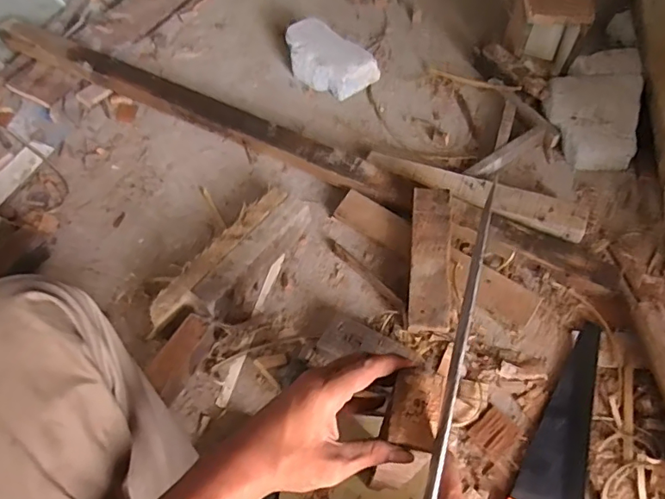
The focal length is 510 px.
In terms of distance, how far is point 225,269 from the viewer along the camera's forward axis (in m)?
0.824

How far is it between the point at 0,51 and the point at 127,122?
38.8 cm

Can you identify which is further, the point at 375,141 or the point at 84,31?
the point at 84,31

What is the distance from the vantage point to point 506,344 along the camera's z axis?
81.4cm

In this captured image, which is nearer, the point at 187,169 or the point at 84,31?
the point at 187,169

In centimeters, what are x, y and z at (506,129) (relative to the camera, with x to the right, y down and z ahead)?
(34.3, -23.6, 100.8)

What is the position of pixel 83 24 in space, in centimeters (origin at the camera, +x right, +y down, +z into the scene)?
(-58.4, -52.8, 119.1)

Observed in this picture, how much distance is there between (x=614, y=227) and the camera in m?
0.909

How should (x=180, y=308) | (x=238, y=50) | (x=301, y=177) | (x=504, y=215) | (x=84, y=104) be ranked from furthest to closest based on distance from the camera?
(x=238, y=50), (x=84, y=104), (x=301, y=177), (x=504, y=215), (x=180, y=308)

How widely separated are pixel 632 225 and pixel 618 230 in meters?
0.025

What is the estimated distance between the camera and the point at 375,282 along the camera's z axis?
856 millimetres

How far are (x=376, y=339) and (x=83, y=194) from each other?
63.4 cm

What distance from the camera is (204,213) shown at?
0.951m

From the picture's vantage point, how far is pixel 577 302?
84.0 centimetres

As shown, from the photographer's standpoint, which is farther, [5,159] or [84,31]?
[84,31]

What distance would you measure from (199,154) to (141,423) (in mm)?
671

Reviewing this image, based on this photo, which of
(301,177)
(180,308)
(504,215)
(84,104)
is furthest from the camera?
(84,104)

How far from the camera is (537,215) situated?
87.9cm

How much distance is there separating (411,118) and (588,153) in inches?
13.63

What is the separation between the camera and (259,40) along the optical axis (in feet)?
3.994

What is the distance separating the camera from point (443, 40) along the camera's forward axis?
116.8cm

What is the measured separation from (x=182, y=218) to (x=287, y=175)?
0.710 feet

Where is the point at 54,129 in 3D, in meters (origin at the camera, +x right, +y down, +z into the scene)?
(-0.581, -0.250, 1.058)
